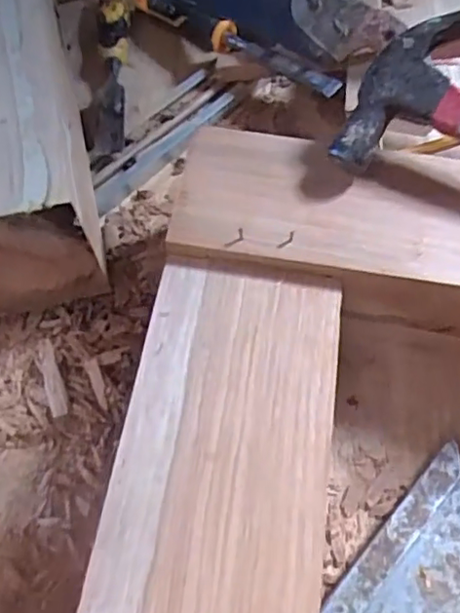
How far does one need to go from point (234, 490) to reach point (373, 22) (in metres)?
0.381

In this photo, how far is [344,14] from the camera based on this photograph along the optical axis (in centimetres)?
48.6

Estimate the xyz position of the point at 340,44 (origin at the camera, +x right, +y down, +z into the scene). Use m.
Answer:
(0.092, -0.218, 0.490)

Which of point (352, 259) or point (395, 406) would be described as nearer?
point (352, 259)

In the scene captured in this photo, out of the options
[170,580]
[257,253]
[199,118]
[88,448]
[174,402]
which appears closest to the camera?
[170,580]

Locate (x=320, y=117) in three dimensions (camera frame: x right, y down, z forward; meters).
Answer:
(0.084, -0.177, 0.553)

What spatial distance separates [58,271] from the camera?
0.405m

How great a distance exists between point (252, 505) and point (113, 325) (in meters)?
0.184

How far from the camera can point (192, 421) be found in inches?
12.98

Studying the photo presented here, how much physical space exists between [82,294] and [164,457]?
0.159 meters

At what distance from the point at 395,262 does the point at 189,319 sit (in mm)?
129

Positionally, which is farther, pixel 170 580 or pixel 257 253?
pixel 257 253

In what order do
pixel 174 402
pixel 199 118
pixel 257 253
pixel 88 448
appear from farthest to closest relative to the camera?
pixel 199 118
pixel 88 448
pixel 257 253
pixel 174 402

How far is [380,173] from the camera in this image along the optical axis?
39.2 centimetres

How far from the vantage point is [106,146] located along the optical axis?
19.83 inches

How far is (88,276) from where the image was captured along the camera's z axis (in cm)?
41.5

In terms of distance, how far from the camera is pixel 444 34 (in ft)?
1.208

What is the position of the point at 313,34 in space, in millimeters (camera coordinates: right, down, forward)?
(71, -233, 506)

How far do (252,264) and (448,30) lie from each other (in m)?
0.190

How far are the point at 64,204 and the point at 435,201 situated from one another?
0.234 m

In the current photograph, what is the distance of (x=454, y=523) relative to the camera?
378 mm

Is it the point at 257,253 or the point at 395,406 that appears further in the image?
the point at 395,406

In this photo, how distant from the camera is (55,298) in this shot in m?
0.430
